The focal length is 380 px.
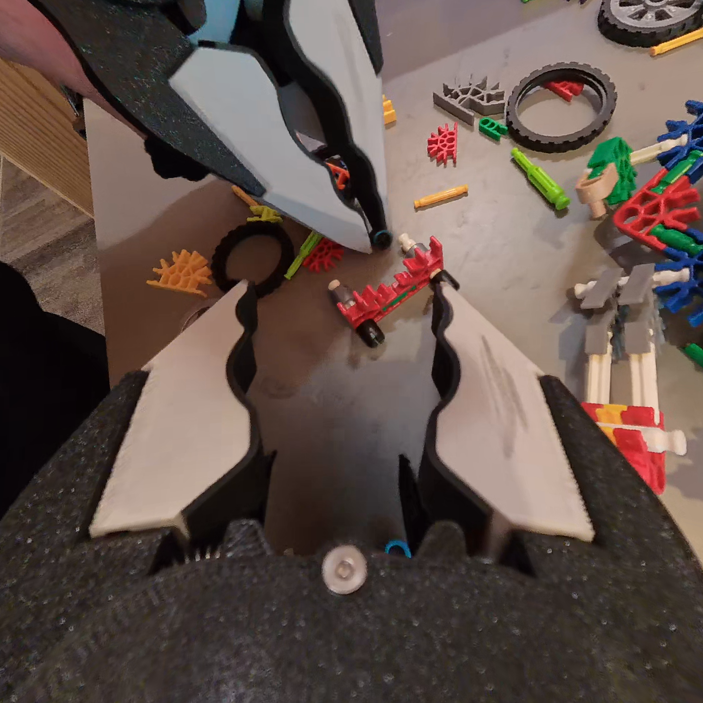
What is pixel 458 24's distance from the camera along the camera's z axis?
0.207 meters

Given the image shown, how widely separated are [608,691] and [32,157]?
33.71 inches

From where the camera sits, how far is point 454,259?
0.557 feet

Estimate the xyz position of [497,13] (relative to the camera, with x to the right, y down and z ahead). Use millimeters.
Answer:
(82, -192, 201)

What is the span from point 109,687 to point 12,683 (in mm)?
14

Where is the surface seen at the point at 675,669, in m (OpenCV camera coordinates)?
(0.039, 0.038, 0.050)

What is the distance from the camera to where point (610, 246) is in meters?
0.153

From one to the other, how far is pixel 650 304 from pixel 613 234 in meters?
0.047

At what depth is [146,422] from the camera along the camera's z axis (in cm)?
7.8

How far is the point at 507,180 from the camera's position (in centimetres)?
17.3

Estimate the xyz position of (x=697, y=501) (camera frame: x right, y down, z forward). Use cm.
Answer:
(10.9, 4.6, 12.5)

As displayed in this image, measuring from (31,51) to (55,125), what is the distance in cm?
63.7

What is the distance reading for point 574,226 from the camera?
15.9 cm

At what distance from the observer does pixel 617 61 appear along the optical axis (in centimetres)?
17.4

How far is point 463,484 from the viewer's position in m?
0.069

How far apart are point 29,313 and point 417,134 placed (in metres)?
0.229

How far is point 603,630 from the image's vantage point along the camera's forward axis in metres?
0.049
